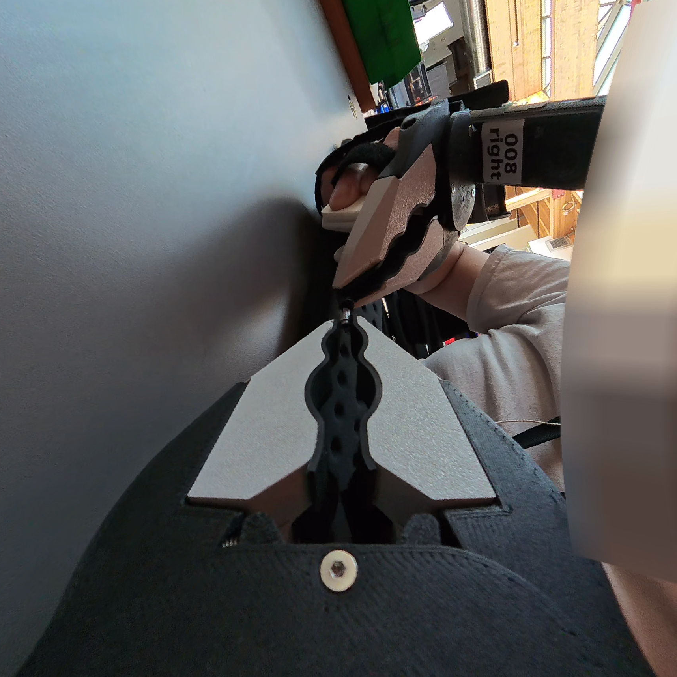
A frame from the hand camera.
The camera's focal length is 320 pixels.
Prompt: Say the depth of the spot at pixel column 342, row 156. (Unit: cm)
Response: Around 22.7 centimetres

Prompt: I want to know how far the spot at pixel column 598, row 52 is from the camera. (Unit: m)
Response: Around 4.911 metres

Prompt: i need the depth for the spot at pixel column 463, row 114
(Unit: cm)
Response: Around 19.9 centimetres

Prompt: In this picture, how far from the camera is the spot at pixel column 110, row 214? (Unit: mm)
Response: Around 112 millimetres

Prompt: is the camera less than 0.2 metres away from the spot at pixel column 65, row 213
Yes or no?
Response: Yes

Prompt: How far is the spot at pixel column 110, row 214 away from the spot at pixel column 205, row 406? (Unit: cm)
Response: Around 7.4 centimetres

